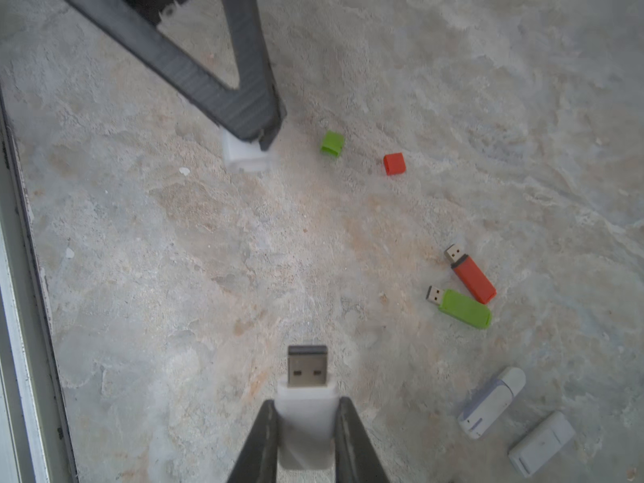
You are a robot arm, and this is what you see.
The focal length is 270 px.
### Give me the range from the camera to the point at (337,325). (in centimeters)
Approx. 22.6 cm

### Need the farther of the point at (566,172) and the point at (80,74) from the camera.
The point at (566,172)

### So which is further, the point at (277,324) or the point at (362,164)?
The point at (362,164)

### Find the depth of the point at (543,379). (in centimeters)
Approx. 23.9 cm

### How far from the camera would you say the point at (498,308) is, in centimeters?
Approx. 24.9 cm

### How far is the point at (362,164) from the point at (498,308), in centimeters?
Approx. 17.3 cm

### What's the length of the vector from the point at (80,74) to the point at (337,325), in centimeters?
Approx. 31.9 cm

